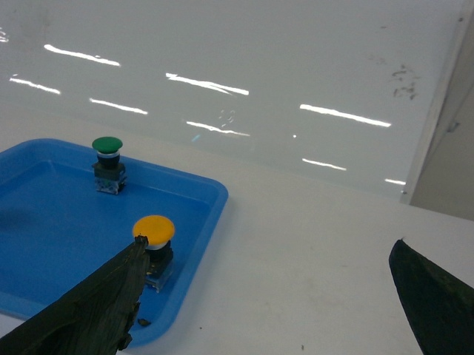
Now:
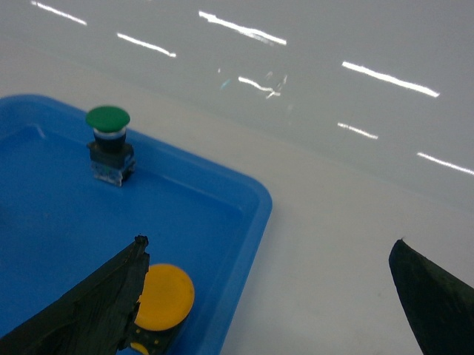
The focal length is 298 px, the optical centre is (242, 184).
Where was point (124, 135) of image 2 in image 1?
[118, 156]
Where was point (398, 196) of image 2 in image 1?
[329, 189]
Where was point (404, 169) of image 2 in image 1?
[332, 170]
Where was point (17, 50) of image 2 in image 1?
[23, 112]
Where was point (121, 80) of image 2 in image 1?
[107, 127]
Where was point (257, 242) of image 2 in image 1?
[218, 216]
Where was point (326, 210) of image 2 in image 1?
[272, 201]
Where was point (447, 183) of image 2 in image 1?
[365, 176]
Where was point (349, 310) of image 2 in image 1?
[289, 258]
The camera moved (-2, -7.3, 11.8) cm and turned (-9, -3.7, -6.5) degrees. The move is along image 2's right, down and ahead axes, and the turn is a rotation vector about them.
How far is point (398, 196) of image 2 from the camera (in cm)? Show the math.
In image 1: (329, 189)
Lens distortion: small
With the camera's turn undone = (329, 189) rotated by (9, 3.7, 6.5) degrees = (353, 153)
Disparity in x = 353 - 398 = -45 px
Pixels from centre = 353 - 242 = 111 px
Depth = (focal length * move right - pixels from centre * move ahead) / disparity = (298 * (-2) - 111 * 11.8) / (-45) = (-596 - 1309.8) / (-45) = -1905.8 / (-45) = 42.4 cm
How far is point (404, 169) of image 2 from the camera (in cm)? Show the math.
In image 1: (332, 170)
Lens distortion: small
With the camera's turn undone = (332, 170) rotated by (9, 3.7, 6.5) degrees = (359, 134)
Disparity in x = 359 - 404 = -45 px
Pixels from centre = 359 - 242 = 117 px
Depth = (focal length * move right - pixels from centre * move ahead) / disparity = (298 * (-2) - 117 * 11.8) / (-45) = (-596 - 1380.6) / (-45) = -1976.6 / (-45) = 43.9 cm
